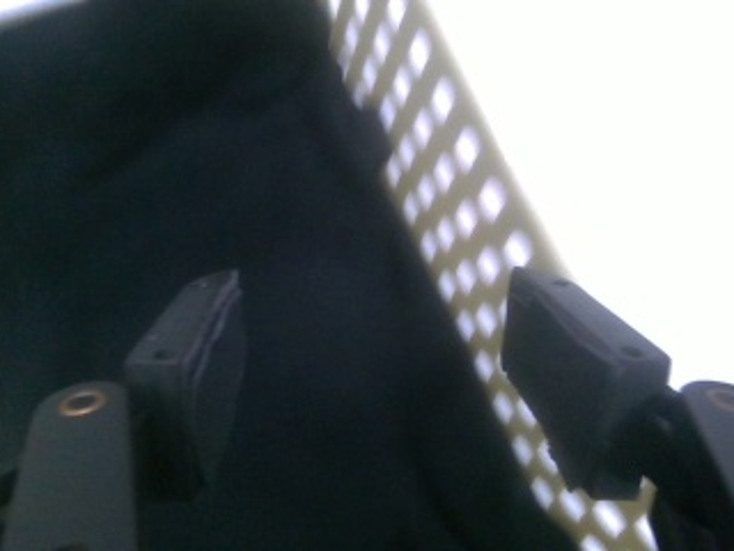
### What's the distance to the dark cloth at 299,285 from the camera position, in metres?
Looks like 0.190 m.

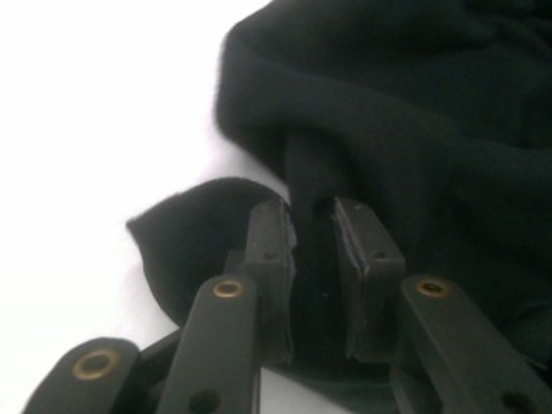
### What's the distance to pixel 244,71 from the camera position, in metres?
Looks like 0.136 m.

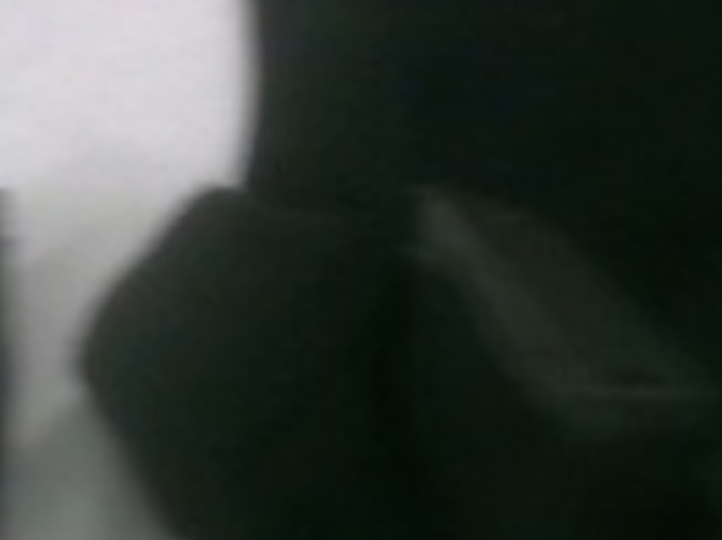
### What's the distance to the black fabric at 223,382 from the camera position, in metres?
Looks like 0.123 m.

